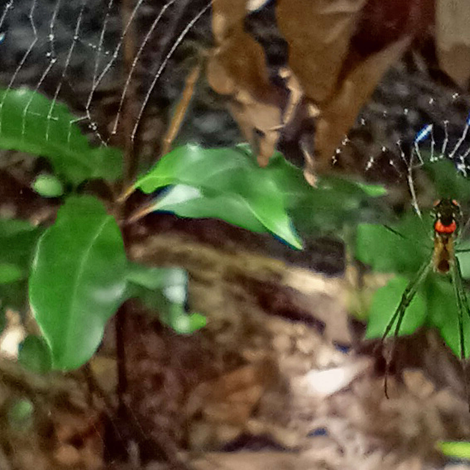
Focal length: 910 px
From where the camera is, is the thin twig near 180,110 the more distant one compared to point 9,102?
yes
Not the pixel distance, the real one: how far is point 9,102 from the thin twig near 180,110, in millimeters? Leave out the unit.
76
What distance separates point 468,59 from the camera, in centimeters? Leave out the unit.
28.9
